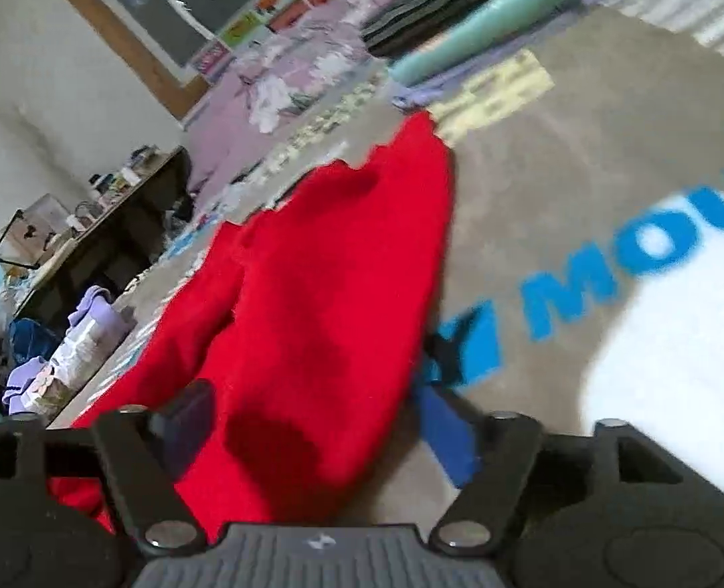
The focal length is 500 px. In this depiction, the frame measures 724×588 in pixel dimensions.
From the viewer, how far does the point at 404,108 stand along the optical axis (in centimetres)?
46.8

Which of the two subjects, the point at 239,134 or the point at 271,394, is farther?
the point at 239,134

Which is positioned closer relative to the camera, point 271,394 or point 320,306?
point 271,394

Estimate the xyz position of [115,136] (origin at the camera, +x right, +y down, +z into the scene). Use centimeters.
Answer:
(-112.8, -72.6, 201.1)

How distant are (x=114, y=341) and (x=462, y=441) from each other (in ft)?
1.997

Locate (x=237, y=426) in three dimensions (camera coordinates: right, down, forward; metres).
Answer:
(-0.038, 0.042, 0.149)

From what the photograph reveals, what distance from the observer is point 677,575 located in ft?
0.146

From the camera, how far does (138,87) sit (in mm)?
1859

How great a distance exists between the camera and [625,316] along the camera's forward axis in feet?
0.413

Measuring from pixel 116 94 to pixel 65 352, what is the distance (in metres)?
1.768

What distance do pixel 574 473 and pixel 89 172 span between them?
8.393 ft

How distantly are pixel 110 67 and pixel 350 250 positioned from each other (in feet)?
7.066

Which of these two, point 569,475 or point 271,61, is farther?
point 271,61

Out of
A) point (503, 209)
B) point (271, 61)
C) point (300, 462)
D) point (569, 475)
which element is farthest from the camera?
point (271, 61)

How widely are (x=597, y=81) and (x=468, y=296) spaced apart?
160mm

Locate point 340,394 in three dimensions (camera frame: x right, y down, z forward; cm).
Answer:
(-0.6, 3.1, 15.4)

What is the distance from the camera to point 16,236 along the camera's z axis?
1.695 metres

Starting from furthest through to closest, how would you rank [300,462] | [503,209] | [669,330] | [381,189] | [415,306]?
[381,189], [503,209], [415,306], [300,462], [669,330]

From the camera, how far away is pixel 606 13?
1.027 ft

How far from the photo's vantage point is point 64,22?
5.520ft

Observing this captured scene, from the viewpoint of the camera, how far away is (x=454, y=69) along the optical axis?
42.9 centimetres

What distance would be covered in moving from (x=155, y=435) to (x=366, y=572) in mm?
57

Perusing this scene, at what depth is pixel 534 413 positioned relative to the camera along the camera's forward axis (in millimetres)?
126
